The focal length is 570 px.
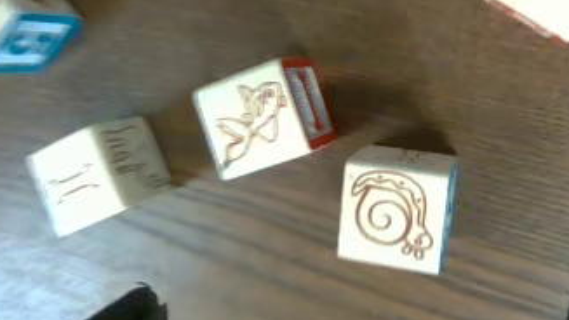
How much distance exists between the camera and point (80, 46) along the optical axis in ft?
0.79

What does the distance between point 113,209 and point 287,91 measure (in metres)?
0.08

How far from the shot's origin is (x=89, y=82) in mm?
241

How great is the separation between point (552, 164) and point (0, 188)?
0.23 meters

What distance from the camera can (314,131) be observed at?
0.602 ft

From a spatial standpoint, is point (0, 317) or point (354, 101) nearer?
point (354, 101)

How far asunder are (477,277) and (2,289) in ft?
0.68

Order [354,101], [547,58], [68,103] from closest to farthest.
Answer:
1. [547,58]
2. [354,101]
3. [68,103]

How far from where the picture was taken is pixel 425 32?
0.611ft

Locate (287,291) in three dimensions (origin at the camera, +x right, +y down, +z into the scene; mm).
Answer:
(2, 49, 219)

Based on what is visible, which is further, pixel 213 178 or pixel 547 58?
pixel 213 178

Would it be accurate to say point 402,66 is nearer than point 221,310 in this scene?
Yes

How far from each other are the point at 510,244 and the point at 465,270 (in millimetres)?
18

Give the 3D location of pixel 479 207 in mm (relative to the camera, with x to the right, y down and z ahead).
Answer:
(67, 17, 189)

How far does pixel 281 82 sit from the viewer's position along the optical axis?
17.6cm

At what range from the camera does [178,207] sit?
9.16 inches

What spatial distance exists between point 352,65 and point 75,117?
0.12m

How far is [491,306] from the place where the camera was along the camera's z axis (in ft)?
0.63

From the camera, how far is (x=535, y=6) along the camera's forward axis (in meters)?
0.15

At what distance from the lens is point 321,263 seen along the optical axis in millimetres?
213

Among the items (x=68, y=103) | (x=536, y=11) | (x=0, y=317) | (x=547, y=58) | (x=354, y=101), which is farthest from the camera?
(x=0, y=317)

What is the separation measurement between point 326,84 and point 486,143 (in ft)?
0.20

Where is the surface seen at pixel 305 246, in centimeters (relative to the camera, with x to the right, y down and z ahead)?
(0.9, 3.2, 21.4)
